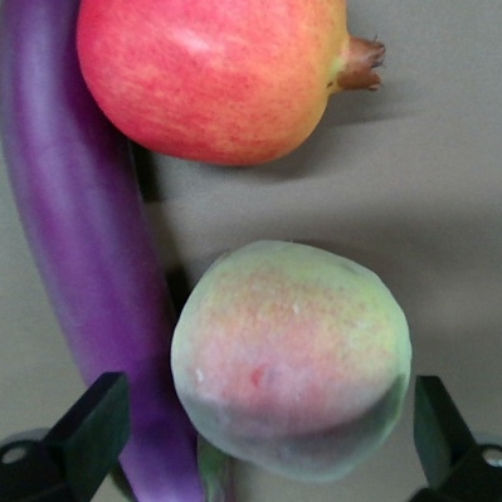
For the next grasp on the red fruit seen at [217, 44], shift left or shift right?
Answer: left
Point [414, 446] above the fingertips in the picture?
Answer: no
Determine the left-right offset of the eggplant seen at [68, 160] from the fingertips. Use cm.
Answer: 6.5 cm left
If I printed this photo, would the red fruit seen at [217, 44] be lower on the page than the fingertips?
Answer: no
